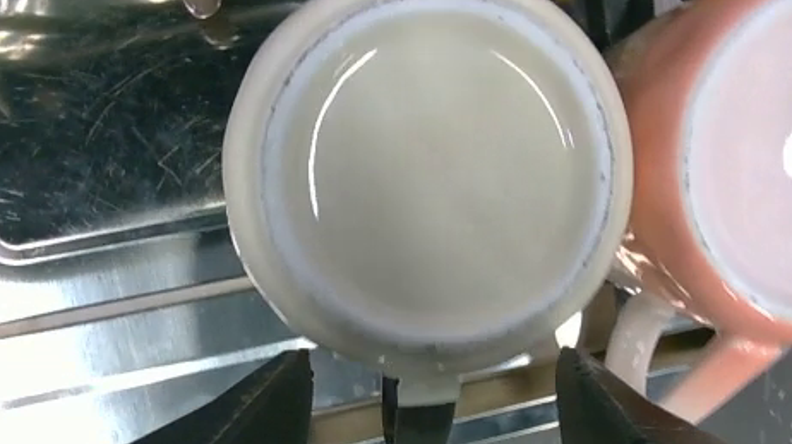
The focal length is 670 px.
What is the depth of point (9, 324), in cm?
20.0
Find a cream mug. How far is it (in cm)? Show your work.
Location: (427, 160)
Endpoints: (275, 309), (592, 46)
Size in pixels = √((592 − 275)² + (309 − 46)²) = 412 px
Real size ≈ 8.0 cm
Depth = focal length × real size / size in pixels = 670 × 8.0 / 412 = 13.0 cm
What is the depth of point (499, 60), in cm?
12.8
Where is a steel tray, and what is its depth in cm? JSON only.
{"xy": [43, 321], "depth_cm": 20.2}
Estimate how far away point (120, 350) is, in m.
0.21
